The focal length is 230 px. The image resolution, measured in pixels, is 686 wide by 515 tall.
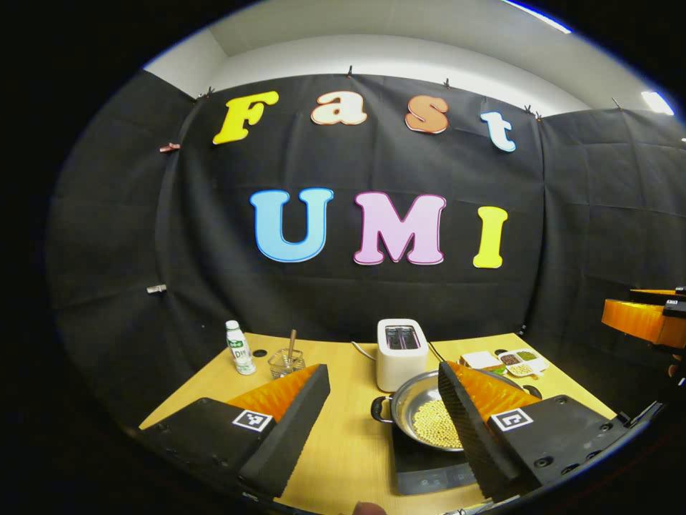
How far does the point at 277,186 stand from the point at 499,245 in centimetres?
100.2

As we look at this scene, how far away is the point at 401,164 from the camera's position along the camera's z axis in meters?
0.837

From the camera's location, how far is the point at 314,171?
2.847ft

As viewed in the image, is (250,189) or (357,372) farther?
(250,189)

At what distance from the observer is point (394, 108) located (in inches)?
31.72

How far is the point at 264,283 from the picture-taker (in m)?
0.933

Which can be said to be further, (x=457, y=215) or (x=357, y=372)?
(x=457, y=215)

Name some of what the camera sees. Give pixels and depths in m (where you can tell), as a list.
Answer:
- white toaster (400, 351): 0.477 m
- shallow metal pot (426, 418): 0.329 m
- wooden table (347, 443)
- glass (285, 363)
- dark induction cooktop (426, 473)
- small bottle (239, 348): 0.576 m

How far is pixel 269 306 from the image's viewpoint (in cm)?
94.0

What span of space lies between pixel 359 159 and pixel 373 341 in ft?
2.853

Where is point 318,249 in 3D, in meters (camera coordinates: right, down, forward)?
(-0.098, -0.037, 0.899)

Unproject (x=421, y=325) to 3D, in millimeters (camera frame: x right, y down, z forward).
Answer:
(332, 336, 901)

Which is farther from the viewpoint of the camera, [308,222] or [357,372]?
[308,222]

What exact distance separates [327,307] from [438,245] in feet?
1.770

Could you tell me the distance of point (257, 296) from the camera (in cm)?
93.2

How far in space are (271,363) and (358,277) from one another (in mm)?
500

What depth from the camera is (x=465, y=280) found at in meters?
0.865

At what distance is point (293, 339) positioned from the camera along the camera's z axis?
62.8cm
